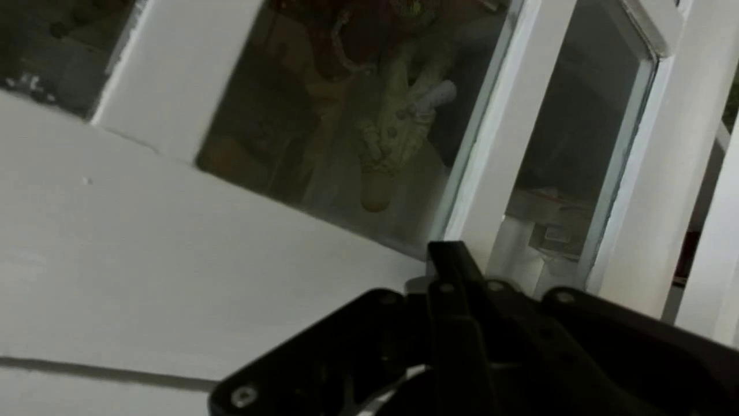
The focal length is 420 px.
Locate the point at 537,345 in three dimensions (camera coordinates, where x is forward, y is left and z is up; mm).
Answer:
(92, -36, -29)

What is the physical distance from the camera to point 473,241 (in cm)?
18.9

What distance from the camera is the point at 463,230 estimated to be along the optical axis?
18.7cm

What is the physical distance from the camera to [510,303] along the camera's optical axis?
0.386 ft

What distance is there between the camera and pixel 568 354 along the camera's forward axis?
89 mm

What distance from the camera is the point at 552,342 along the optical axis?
0.306ft

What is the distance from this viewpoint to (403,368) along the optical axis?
12.3cm

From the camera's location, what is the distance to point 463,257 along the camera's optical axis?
0.489 ft

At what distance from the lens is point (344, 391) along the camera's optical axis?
10.2 cm

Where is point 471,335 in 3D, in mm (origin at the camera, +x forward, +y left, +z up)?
(96, -23, -28)

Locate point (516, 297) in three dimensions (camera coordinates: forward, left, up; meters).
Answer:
(0.121, -0.041, -0.025)

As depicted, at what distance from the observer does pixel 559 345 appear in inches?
3.64
